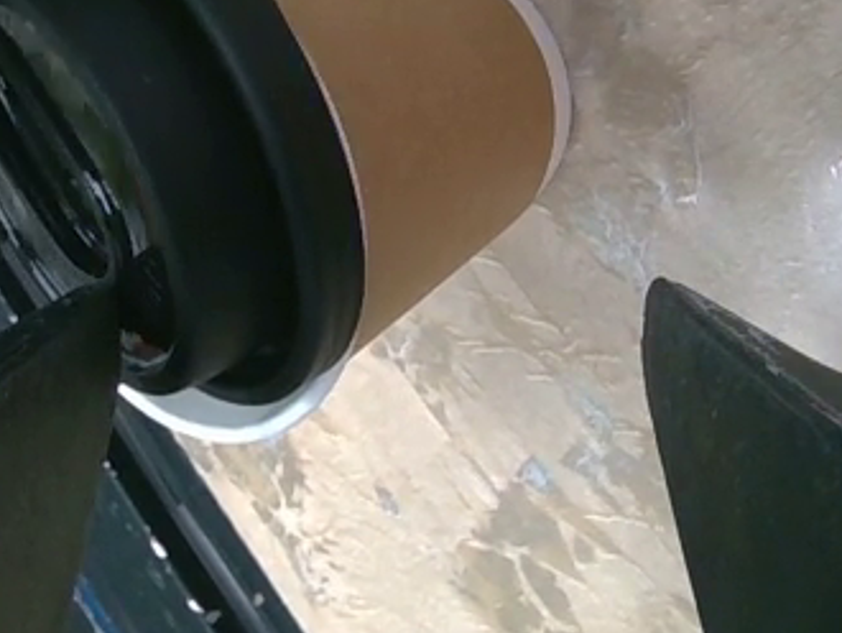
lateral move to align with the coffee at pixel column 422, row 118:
right 0.6 centimetres
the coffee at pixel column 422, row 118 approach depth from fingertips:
2.5 centimetres
